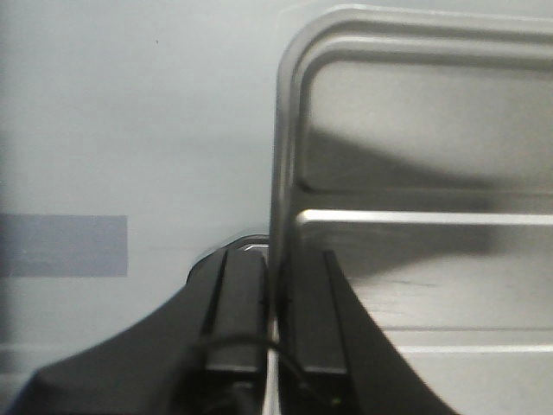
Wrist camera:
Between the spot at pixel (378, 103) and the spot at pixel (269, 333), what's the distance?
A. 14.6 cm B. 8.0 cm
B
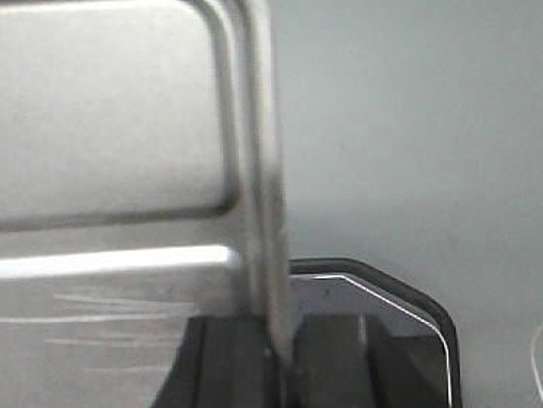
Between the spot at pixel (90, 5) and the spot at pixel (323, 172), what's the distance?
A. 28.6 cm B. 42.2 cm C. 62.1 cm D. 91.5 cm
D
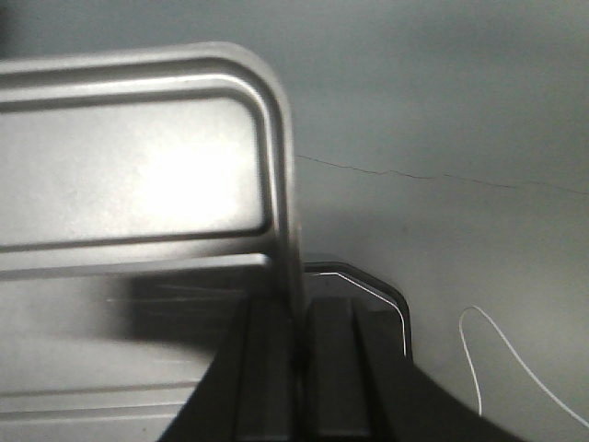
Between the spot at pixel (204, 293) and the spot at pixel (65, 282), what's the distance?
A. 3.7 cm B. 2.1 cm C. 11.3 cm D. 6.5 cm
A
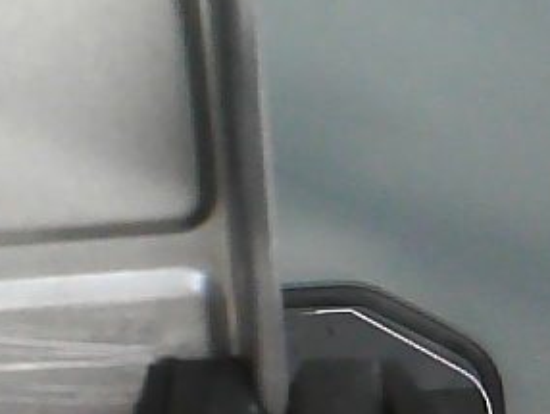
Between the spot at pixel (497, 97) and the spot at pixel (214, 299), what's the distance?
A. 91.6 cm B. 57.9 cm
A
